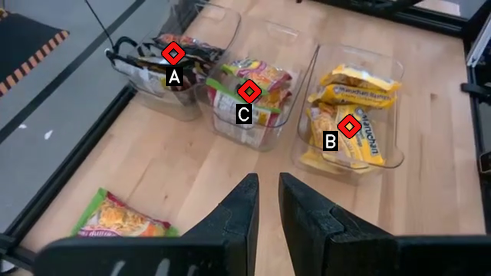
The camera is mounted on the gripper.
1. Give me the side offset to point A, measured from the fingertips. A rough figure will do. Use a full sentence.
Measured left/right from the fingertips, point A sits 14 centimetres to the left.
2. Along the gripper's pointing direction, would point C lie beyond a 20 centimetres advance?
Yep.
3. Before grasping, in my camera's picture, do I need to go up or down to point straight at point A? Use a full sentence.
In the wrist camera image, pointing straight at point A requires the gripper to move up.
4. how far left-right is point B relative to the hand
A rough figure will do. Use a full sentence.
The TCP must translate sideways to align with point B, by 17 centimetres to the right.
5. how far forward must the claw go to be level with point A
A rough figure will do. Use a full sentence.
Looking down the gripper's axis, the fingertips are behind point A by 37 centimetres.
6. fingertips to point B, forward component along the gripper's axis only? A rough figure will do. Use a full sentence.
The forward offset of point B from the gripper's fingertips along the tool axis is 33 centimetres.
